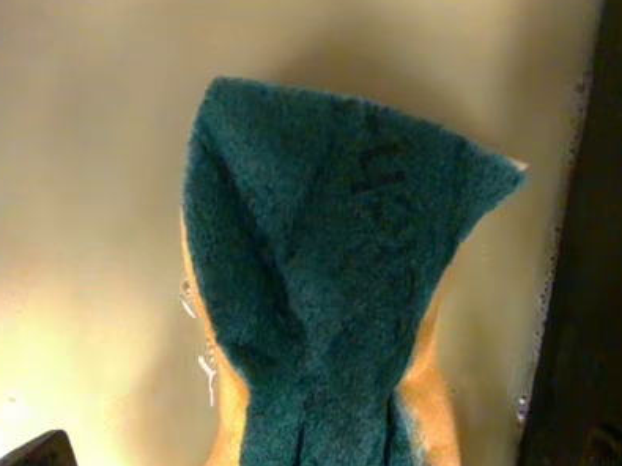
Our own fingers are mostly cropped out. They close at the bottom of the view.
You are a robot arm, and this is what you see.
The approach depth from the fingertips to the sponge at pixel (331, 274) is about 1.7 cm.
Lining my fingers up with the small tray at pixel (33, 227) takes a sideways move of 7.7 cm to the left.
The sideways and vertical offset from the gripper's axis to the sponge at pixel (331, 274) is 0.1 cm to the right and 2.9 cm up.
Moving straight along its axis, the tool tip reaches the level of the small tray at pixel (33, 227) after 5.4 cm.
